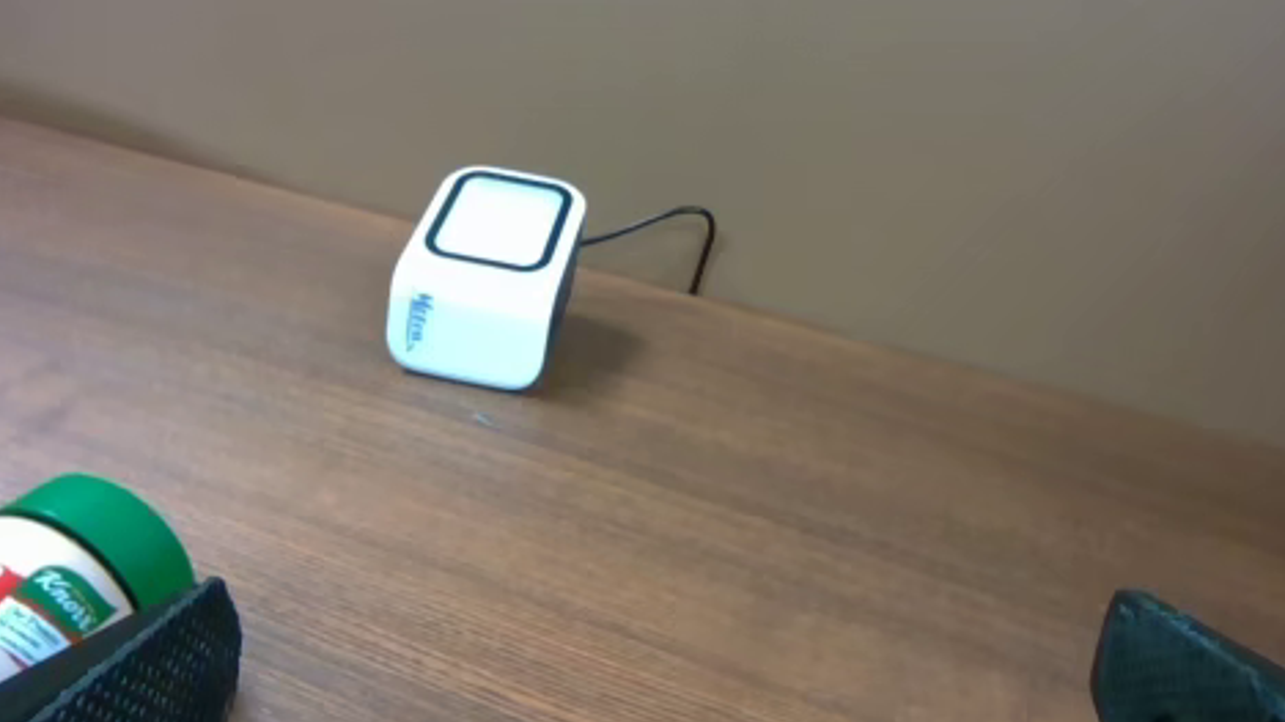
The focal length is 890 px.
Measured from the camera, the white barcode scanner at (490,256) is 0.496 meters away.
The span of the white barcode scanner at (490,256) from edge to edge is 0.092 meters.
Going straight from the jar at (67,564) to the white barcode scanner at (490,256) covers 0.272 meters.
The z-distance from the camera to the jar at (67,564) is 0.256 meters.
